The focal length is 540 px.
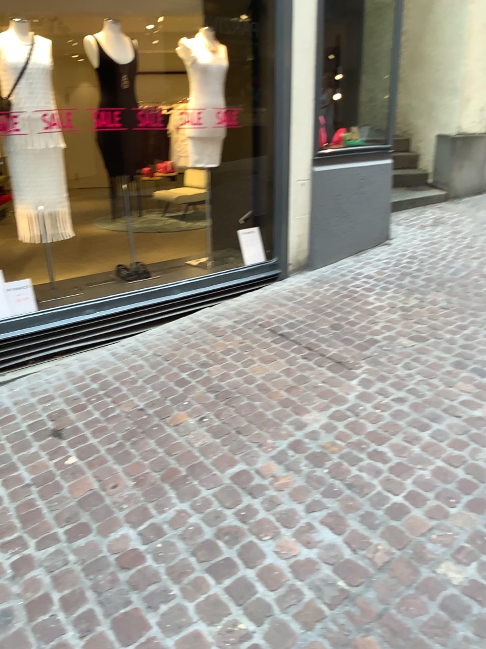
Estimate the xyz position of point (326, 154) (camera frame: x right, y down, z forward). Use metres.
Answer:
(0.76, -1.47, 4.84)

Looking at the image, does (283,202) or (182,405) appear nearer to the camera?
(182,405)

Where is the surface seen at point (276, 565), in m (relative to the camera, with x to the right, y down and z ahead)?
(0.12, 0.87, 1.89)

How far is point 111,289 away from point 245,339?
1.12m

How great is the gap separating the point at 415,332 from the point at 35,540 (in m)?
2.47

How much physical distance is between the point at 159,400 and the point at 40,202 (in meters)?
1.52

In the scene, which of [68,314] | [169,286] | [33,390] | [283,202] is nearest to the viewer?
[33,390]

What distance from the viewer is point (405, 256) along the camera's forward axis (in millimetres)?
4766

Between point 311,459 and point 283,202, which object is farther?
point 283,202

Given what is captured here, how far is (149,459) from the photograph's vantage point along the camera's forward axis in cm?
248

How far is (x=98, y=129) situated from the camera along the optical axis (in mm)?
3512

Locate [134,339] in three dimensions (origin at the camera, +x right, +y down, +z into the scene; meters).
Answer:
(-0.74, 0.15, 3.65)

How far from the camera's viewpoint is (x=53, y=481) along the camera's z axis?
2.38 m

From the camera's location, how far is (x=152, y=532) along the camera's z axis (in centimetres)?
206

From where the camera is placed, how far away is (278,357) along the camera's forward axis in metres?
3.27

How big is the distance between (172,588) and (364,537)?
2.34 ft

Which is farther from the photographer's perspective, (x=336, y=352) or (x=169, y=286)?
(x=169, y=286)

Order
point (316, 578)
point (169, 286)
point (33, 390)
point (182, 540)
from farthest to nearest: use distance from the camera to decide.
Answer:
point (169, 286)
point (33, 390)
point (182, 540)
point (316, 578)

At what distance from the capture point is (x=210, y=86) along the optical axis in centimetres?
394

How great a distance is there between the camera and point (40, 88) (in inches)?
126

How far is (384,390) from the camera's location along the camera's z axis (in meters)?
2.85

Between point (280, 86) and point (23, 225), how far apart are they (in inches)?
86.2

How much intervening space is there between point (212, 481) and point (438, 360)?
1.55m
